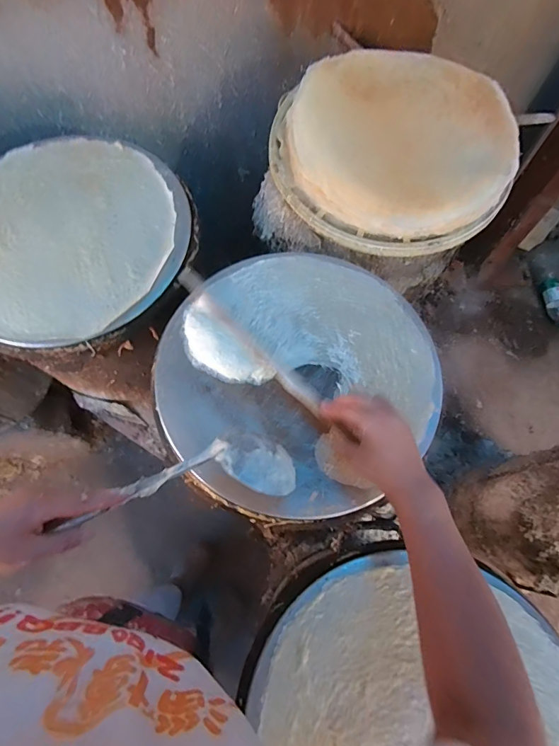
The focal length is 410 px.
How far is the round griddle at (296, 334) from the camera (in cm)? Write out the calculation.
Edges: (152, 383), (442, 383)
Physical size ≈ 38.4 cm
Size in the image = 442 - 152 = 290 px
Distance from the camera = focal length × physical size / size in the image = 410 × 38.4 / 290 = 54.3 cm
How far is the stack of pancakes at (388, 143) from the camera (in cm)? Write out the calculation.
Edges: (285, 143), (519, 143)
Physical size ≈ 38.5 cm
Size in the image = 519 - 285 = 234 px
Distance from the camera = focal length × physical size / size in the image = 410 × 38.5 / 234 = 67.5 cm
